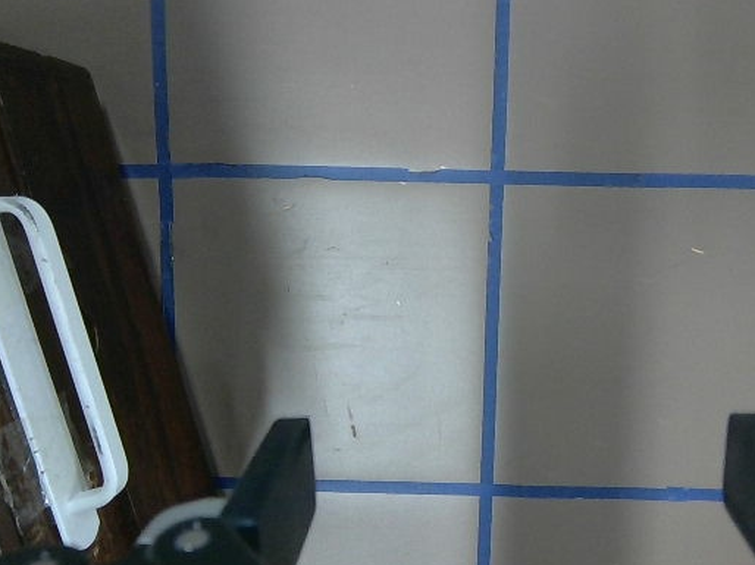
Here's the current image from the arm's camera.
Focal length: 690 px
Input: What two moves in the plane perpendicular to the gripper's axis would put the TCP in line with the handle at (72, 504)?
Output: The gripper should go 8.3 in left and 4.5 in down.
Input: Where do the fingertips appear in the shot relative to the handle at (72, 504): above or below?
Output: In the shot, the fingertips are above the handle at (72, 504).
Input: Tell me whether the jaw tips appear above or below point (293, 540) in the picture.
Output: In the picture, the jaw tips are above point (293, 540).
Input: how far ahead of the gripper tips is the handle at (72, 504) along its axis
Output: Something like 6.0 in.
